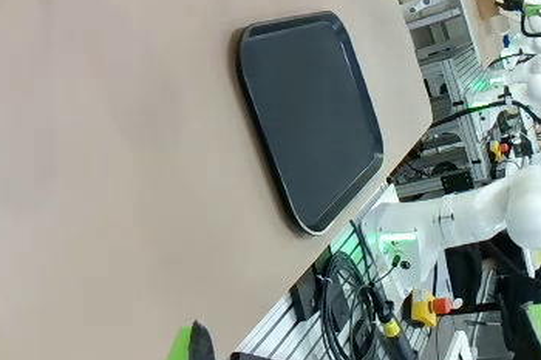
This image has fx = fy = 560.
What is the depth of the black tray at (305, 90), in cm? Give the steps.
Physical span ≈ 26.4 cm
Edge pixels: (281, 20), (344, 208)
Span in the image = sqrt((344 - 281)^2 + (208 - 20)^2) = 198 px
Distance from the camera = focal length * physical span / span in the image = 560 * 26.4 / 198 = 74.7 cm
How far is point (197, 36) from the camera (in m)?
0.552
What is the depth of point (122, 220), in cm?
41.7
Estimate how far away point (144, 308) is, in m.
0.416
